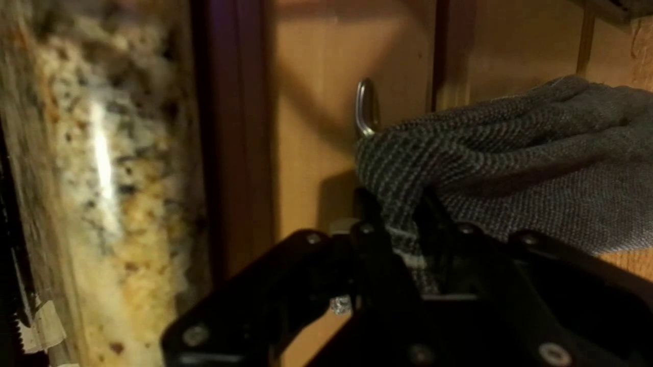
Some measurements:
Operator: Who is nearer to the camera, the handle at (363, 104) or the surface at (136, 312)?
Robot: The surface at (136, 312)
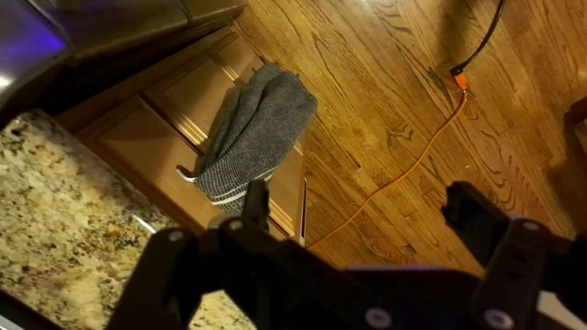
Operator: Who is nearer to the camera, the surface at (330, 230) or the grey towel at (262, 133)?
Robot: The grey towel at (262, 133)
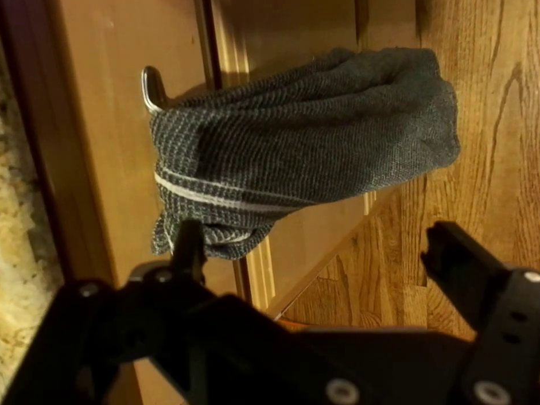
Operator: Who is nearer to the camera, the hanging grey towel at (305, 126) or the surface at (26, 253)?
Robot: The surface at (26, 253)
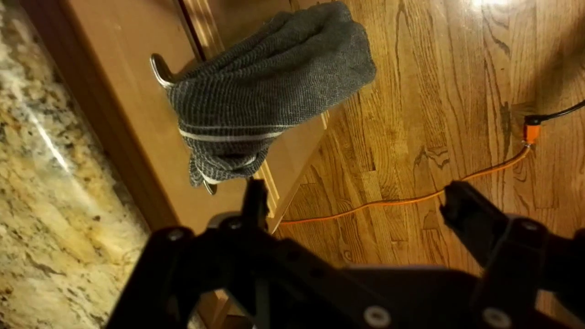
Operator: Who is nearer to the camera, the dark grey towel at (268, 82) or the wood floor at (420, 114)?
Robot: The dark grey towel
